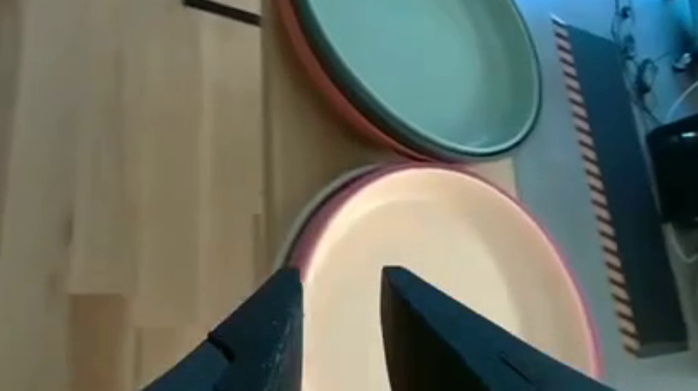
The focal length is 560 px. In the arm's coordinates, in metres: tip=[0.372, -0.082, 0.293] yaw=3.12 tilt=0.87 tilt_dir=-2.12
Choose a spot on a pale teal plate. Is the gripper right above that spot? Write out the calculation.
Pale teal plate: at (414, 23)
Going straight down, the gripper lands at: (70, 367)
Error right in the image ≈ 0.151 m
Error up in the image ≈ 0.209 m
Image right, in the arm's axes = (cos(yaw), sin(yaw)) = (cos(3.12), sin(3.12)) = (-1.000, 0.022)
Image up, in the arm's axes = (-sin(yaw), cos(yaw)) = (-0.022, -1.000)
Move = error right × image right + error up × image up = 0.151 × (-1.000, 0.022) + 0.209 × (-0.022, -1.000) = (-0.156, -0.206) m
Target = tip + move = (0.372, -0.082) + (-0.156, -0.206) = (0.216, -0.288) m
Distance to move = √((-0.156)² + (-0.206)²) = 0.258 m
Lined up (within 0.02 m)? 0.258 ≥ 0.02, so no
